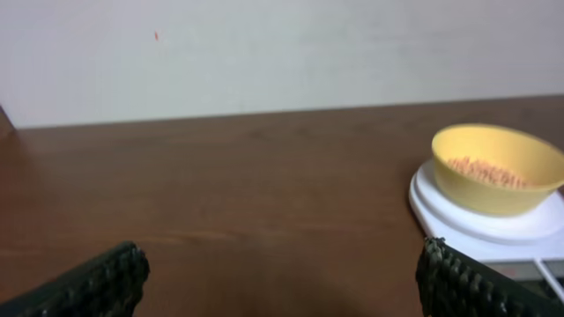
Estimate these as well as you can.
the scale @ (515, 243) forward distance from tips along the tool axis:
13.4 cm
gripper advance to level with the bowl @ (502, 145):
23.1 cm
the scale @ (515, 243) offset left or right of the jaws:
21.8 cm right
required lateral move for the bowl @ (502, 145):
Right
